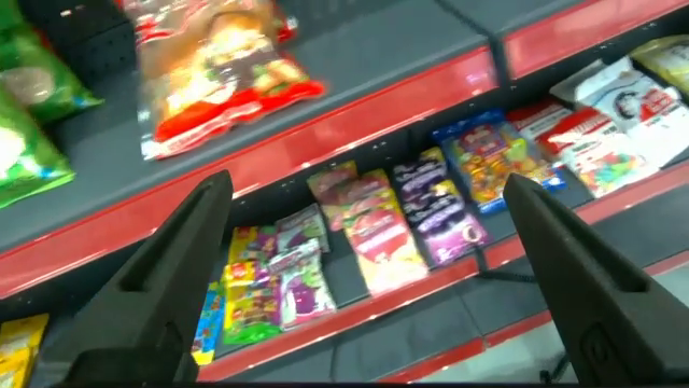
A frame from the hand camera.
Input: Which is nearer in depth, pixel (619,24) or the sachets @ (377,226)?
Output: Pixel (619,24), by the look of it.
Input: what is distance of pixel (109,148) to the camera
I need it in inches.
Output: I'd say 15.5 inches.
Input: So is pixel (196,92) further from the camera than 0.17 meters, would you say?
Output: Yep
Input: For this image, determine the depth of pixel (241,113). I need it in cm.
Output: I'd estimate 33.7 centimeters.
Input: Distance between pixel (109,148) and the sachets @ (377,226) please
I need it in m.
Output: Around 0.446 meters.
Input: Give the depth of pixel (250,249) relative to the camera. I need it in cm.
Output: Roughly 75.5 centimeters from the viewpoint.
